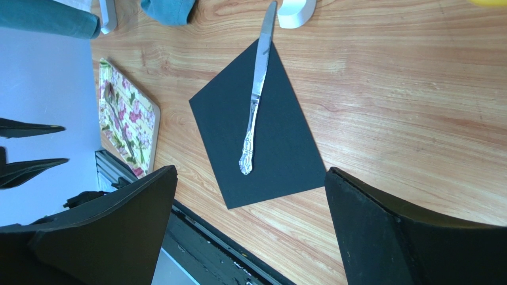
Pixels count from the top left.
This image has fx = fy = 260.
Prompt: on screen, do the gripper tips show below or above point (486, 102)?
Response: The gripper tips appear below point (486, 102) in the frame.

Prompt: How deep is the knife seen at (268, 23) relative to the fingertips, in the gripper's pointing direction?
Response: 22.6 centimeters ahead.

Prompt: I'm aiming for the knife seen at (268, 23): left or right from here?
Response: Right!

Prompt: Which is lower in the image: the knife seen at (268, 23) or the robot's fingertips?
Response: The robot's fingertips are lower in the image.

